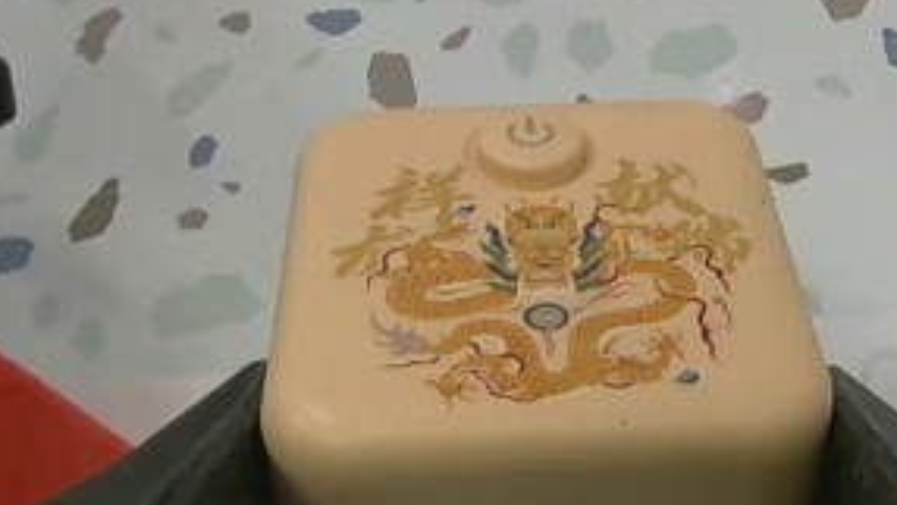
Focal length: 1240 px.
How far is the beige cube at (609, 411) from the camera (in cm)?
11.9
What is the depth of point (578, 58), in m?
0.30
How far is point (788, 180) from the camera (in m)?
0.27
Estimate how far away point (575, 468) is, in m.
0.12
